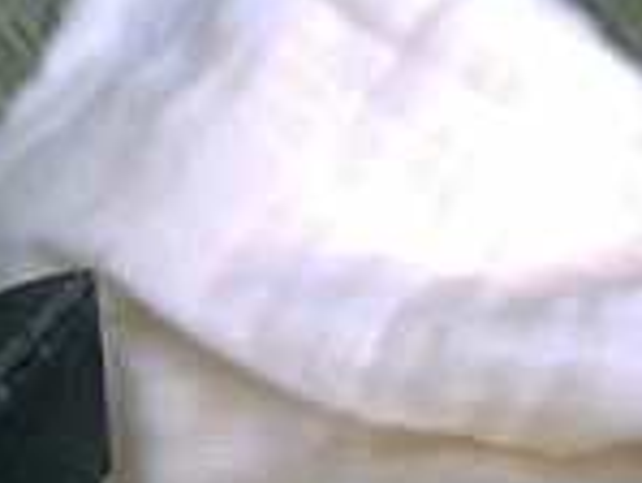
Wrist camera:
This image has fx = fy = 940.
**Can you tell me which is farther away, the spot at [187, 390] or the spot at [101, 40]?**
the spot at [101, 40]

**Can you tell me which is farther away, the spot at [247, 416] or the spot at [6, 454]?**
the spot at [247, 416]

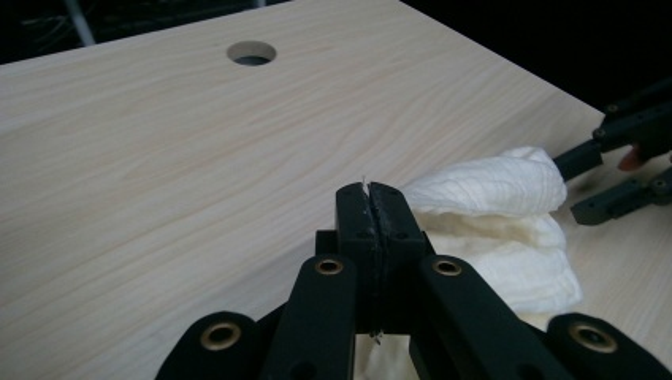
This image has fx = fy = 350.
**Can you tell me which is farther away, the cloth at [500, 214] or the spot at [18, 78]?**
the spot at [18, 78]

**Can you tell me which is farther away, the spot at [584, 252] or the spot at [35, 97]?**
the spot at [35, 97]

